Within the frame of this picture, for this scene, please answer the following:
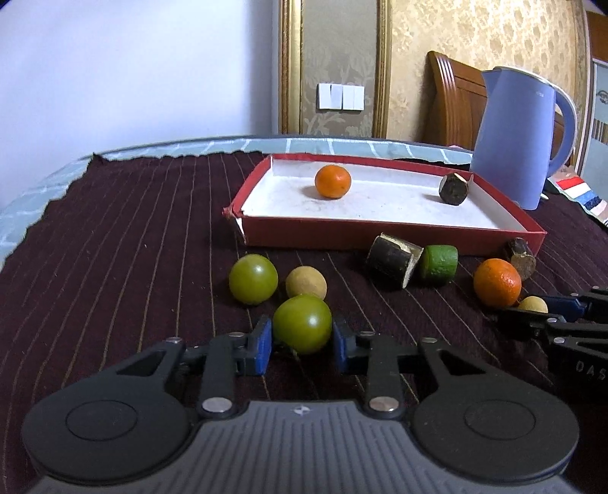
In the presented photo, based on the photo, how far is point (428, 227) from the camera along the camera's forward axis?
21.9 centimetres

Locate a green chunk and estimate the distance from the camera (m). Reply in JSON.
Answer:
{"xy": [440, 264], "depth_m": 0.198}

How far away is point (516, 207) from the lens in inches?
10.75

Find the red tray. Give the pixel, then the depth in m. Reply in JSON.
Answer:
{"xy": [379, 228], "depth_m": 0.222}

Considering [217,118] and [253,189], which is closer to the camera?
[253,189]

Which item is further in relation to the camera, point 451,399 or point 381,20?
point 381,20

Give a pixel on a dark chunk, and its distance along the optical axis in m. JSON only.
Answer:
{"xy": [393, 260], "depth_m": 0.198}

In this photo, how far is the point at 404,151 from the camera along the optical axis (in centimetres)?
57.4

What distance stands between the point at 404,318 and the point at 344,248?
8.2 centimetres

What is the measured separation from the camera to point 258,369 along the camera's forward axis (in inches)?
4.06

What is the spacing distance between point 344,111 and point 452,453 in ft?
3.326

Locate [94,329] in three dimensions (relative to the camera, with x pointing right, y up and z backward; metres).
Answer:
(-0.146, -0.054, -0.157)

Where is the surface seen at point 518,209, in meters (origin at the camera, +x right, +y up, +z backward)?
(0.265, 0.053, -0.269)

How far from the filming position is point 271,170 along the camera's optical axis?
378 mm

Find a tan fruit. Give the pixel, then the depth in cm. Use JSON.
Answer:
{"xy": [306, 283], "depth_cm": 18.1}

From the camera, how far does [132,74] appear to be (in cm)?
68.1

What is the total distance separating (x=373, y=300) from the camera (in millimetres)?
195

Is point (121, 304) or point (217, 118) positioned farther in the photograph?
point (217, 118)

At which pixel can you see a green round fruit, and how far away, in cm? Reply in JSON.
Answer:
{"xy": [302, 323], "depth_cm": 13.5}

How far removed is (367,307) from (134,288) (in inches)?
6.99

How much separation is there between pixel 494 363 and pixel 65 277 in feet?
1.169

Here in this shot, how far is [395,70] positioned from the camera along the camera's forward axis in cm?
90.0
